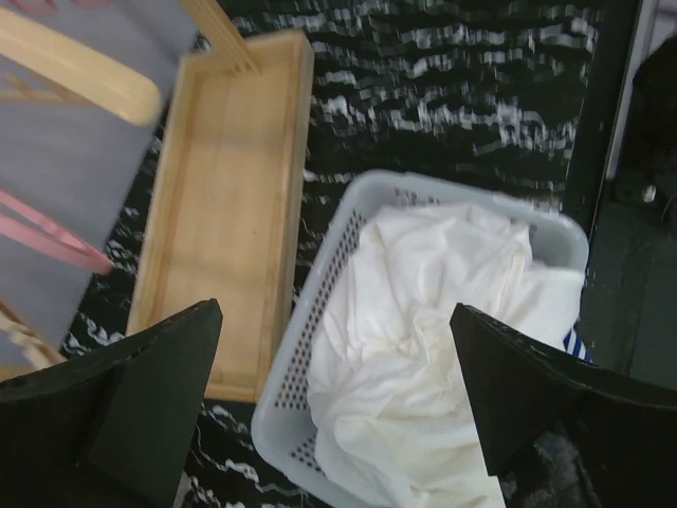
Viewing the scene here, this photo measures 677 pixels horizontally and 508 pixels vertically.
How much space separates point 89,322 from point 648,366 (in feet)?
2.679

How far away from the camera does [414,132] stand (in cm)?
62.1

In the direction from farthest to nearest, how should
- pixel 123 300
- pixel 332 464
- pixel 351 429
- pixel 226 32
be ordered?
pixel 123 300 → pixel 226 32 → pixel 332 464 → pixel 351 429

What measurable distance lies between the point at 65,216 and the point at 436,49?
65.0cm

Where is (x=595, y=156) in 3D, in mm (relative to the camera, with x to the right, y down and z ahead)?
(335, -134, 537)

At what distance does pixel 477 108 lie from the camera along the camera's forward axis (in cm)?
60.1

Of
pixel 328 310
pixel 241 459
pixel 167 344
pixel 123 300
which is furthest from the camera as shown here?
pixel 123 300

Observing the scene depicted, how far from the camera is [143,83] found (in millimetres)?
214

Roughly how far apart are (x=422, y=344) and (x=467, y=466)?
10.3 cm

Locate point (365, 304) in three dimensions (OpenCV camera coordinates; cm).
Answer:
(2.5, 4.5, 40.5)

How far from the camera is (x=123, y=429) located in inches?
3.30

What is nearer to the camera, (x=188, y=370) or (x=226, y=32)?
(x=188, y=370)

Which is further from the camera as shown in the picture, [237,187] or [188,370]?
[237,187]

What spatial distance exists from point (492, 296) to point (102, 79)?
0.322m

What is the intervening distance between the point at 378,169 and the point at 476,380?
0.526 meters

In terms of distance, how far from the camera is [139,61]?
71.0 cm

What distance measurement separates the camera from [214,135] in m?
0.736

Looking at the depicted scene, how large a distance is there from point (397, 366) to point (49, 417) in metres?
0.345

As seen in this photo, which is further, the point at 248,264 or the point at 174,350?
the point at 248,264

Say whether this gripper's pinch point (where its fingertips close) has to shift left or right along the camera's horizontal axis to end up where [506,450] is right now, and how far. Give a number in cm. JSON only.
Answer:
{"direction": "right", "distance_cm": 4.4}

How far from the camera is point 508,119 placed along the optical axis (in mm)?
582

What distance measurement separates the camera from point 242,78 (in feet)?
2.408

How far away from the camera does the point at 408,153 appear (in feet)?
2.012

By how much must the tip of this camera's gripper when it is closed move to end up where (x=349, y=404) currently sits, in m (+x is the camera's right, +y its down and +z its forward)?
(0.010, 0.112, 0.218)

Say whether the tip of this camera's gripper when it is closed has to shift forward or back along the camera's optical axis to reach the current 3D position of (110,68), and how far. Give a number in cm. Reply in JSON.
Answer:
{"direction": "forward", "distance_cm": 5.8}

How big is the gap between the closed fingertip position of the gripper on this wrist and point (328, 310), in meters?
0.302

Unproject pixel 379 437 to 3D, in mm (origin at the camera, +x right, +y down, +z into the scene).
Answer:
(33, 152, 347)
